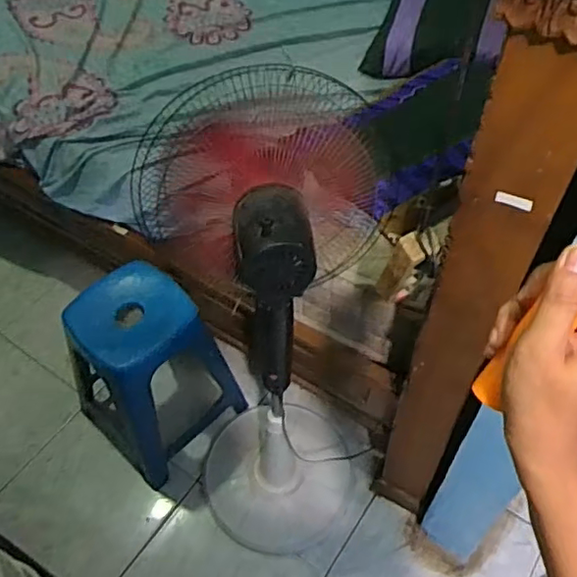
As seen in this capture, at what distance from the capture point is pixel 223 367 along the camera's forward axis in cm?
160.8

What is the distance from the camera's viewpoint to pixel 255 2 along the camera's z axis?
1898mm

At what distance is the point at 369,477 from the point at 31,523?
868 mm

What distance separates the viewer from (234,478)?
60.47 inches

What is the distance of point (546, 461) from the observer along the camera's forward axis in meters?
0.347

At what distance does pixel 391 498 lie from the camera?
1486 mm

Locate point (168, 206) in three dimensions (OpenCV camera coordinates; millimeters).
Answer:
(-290, -198, 1439)

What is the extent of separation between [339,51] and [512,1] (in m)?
1.291

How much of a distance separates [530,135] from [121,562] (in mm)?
1346

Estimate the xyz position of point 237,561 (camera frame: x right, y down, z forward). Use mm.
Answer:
(-122, 659, 1438)

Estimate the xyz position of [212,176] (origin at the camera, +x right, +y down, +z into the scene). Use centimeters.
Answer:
(-17.9, -26.5, 140.6)

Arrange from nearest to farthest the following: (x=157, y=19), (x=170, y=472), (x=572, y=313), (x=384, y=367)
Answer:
(x=572, y=313), (x=384, y=367), (x=170, y=472), (x=157, y=19)

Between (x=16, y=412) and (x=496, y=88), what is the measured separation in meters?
1.665

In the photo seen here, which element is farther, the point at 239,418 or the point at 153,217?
the point at 239,418

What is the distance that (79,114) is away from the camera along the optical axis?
1513mm

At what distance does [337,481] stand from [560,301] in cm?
126.4

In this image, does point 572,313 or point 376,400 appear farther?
point 376,400

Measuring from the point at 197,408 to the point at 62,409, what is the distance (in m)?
0.510

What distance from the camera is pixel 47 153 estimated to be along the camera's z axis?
147.1 centimetres

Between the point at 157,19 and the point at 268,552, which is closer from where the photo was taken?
the point at 268,552

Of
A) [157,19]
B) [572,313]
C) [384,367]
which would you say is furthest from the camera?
[157,19]

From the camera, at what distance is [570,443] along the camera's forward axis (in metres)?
0.342

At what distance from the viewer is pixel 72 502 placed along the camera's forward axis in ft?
5.093
